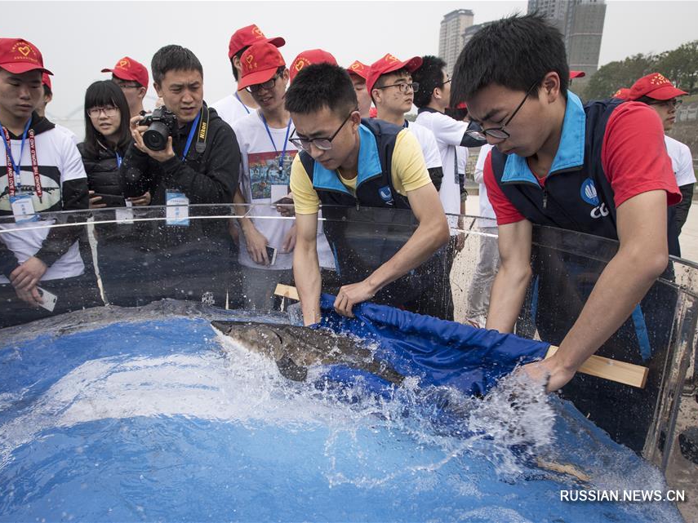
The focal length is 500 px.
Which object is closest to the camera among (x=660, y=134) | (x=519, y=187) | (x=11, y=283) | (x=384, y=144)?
(x=660, y=134)

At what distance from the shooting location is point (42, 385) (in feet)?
7.07

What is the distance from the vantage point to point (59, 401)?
2020mm

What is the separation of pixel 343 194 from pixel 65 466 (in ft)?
5.04

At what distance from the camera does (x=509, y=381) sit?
5.31ft

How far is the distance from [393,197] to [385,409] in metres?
0.99

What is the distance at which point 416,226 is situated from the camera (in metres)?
2.34

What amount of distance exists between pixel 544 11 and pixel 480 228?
1.00 meters

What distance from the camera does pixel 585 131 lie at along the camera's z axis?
5.05 ft

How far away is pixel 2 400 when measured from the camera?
2066mm

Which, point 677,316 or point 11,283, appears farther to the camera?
point 11,283

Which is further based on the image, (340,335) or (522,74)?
(340,335)

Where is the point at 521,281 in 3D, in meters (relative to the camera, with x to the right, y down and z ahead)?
(0.64, 0.07, 1.86)

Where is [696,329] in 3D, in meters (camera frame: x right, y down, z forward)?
(1.04, 0.20, 1.49)

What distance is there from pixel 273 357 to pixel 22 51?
2.08 meters

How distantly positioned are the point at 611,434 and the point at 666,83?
115 inches

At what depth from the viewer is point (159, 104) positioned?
325 cm

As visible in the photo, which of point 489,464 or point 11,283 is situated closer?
point 489,464

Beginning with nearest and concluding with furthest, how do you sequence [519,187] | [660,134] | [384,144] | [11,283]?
[660,134] → [519,187] → [384,144] → [11,283]

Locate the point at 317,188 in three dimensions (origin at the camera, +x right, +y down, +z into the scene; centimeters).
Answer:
(-15, -33, 226)

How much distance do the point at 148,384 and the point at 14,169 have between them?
137cm

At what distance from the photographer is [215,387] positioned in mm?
2099

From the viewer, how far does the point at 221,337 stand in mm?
2252
